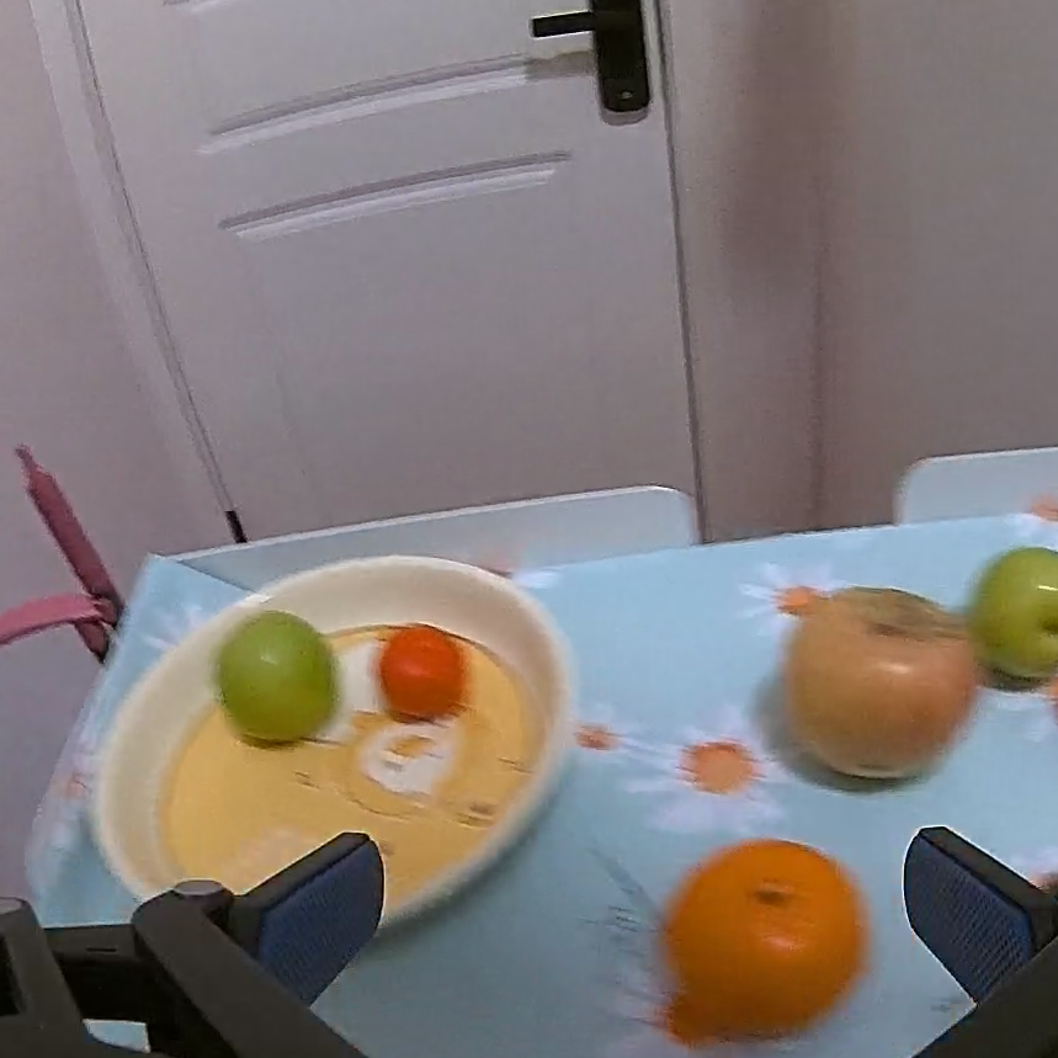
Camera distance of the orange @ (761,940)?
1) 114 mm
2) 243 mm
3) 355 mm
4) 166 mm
2) 243 mm
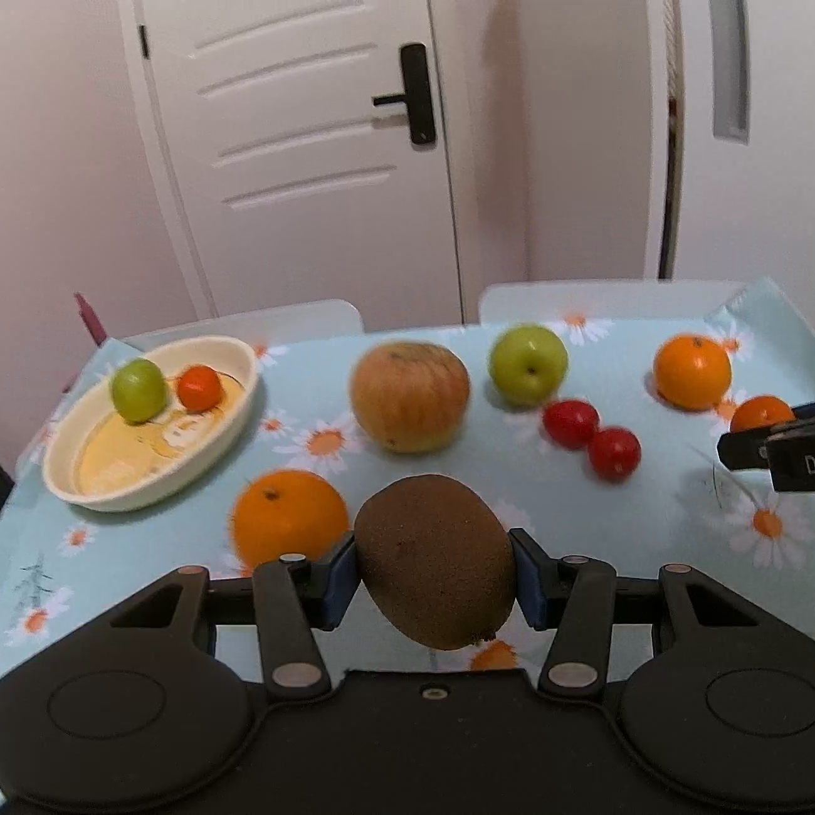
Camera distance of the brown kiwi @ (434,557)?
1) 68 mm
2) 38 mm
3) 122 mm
3) 122 mm
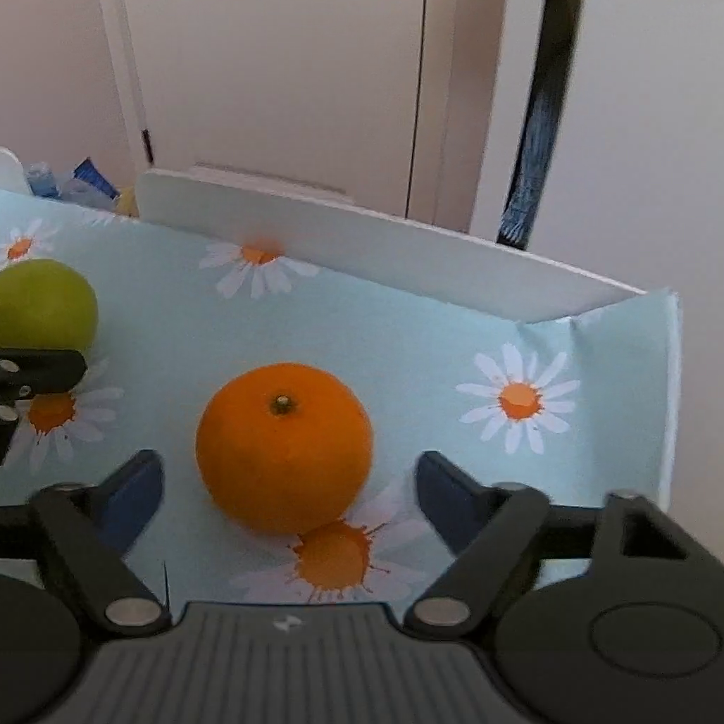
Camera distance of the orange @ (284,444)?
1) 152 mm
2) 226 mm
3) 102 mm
1) 152 mm
